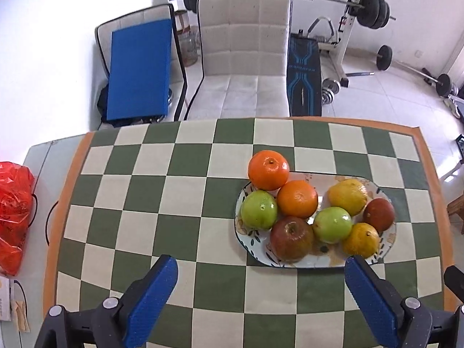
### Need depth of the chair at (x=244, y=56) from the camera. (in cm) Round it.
About 86 centimetres.

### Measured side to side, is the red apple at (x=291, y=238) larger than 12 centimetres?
No.

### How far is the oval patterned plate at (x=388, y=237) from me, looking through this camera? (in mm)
About 322 millimetres.

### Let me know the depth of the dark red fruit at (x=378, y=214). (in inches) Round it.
12 inches or so.

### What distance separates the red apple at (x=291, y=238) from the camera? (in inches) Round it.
Looks like 11 inches.

